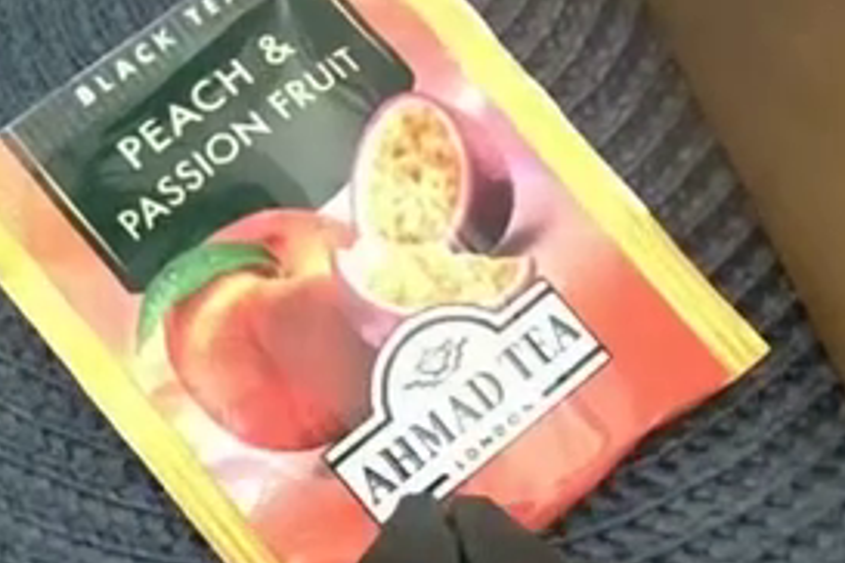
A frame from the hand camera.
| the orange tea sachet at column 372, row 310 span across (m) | 0.064 |
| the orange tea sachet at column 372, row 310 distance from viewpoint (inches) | 4.5 |
